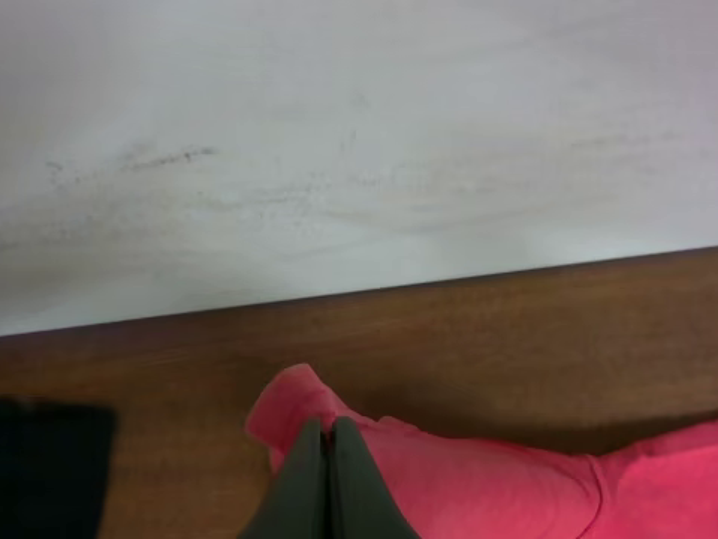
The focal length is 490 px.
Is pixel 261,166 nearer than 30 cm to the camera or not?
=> Yes.
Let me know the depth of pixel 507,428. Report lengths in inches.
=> 12.2 in.
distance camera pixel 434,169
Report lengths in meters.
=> 0.218 m.
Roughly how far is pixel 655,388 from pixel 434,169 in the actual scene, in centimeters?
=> 22.5 cm.
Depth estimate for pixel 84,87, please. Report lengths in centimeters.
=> 14.8 cm.
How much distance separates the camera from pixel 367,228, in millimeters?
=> 259 mm.
